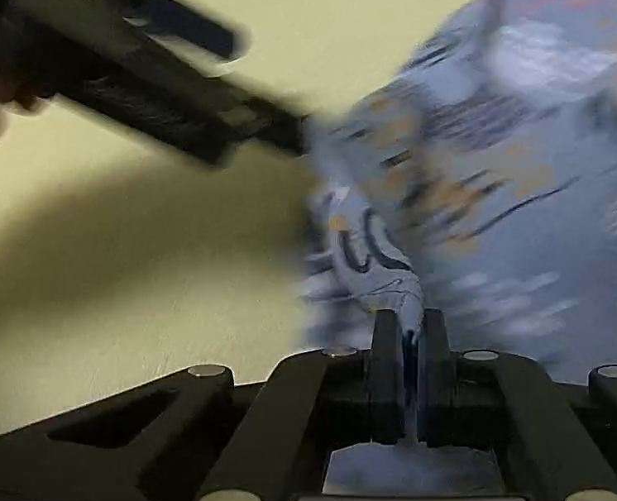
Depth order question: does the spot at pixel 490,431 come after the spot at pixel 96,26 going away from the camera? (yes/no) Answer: no
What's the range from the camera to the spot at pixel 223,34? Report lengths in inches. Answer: 10.8
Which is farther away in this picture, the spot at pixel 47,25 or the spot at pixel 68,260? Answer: spot at pixel 68,260
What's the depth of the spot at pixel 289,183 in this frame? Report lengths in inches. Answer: 10.6
